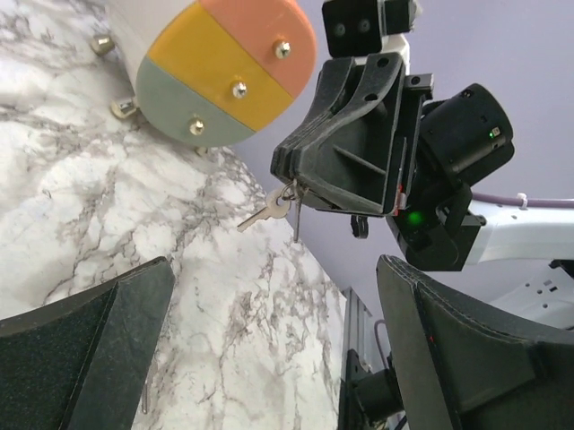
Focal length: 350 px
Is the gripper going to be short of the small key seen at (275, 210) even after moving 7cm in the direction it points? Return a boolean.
False

